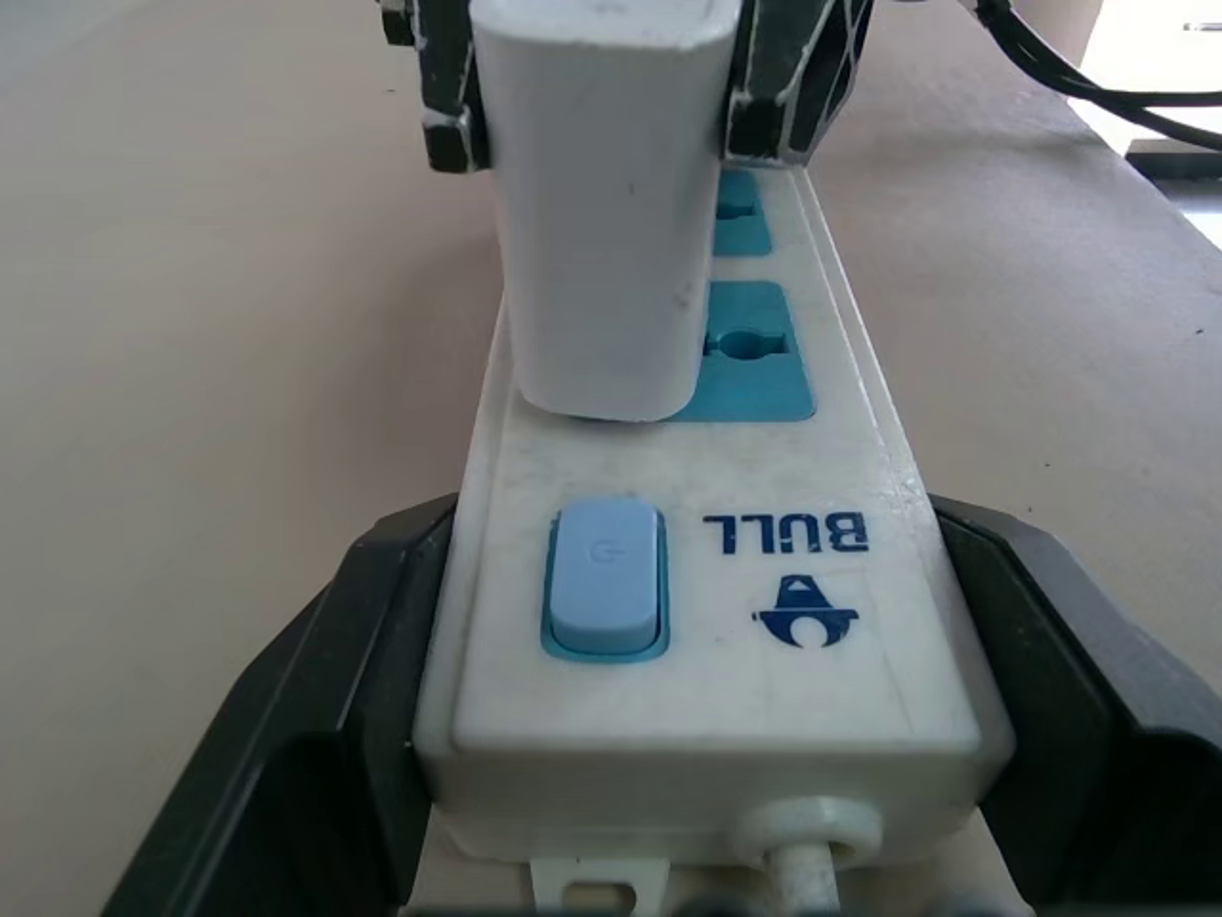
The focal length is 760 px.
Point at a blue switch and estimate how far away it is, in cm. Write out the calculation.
Pixel: (602, 579)
Edge pixels: (547, 578), (663, 578)
Size in the image = 663 - 547 = 116 px
Real size ~ 1.2 cm
Distance from the camera = focal length * real size / size in the image = 760 * 1.2 / 116 = 7.9 cm
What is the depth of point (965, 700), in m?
0.072
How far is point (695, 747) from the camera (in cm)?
7.1
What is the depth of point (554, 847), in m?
0.086
